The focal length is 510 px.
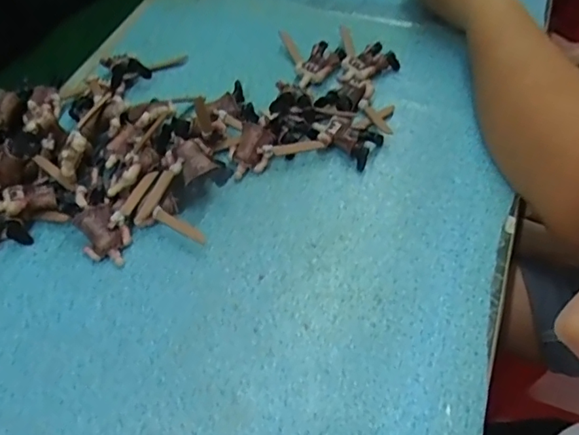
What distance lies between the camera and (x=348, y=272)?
1.228ft

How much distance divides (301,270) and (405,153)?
0.146m

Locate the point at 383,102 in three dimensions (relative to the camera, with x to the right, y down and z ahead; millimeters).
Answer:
(87, -107, 475)

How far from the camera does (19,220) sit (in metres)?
0.401

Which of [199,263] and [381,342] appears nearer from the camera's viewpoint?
[381,342]

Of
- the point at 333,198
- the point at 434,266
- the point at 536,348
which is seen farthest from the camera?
the point at 536,348

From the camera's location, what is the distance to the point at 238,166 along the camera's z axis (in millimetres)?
422

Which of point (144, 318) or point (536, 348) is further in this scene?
point (536, 348)

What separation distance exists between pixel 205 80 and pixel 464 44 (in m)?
0.253

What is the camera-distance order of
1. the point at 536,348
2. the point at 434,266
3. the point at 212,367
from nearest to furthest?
the point at 212,367 → the point at 434,266 → the point at 536,348

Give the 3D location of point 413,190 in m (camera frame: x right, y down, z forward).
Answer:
(0.100, -0.022, 0.412)

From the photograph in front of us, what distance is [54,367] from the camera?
0.338 meters

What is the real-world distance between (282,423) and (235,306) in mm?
85

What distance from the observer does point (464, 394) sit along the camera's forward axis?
0.322m

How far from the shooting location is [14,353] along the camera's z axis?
0.344 meters

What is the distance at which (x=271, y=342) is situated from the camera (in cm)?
34.6

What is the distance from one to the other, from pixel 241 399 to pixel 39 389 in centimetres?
13.1

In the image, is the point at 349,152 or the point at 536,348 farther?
the point at 536,348

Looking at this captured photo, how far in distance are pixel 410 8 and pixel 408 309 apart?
13.43 inches

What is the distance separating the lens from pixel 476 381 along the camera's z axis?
1.068 ft

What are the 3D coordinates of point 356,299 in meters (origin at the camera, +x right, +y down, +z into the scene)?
(0.048, 0.058, 0.361)

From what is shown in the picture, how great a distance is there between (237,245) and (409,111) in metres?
0.204

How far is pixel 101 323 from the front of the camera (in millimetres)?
355
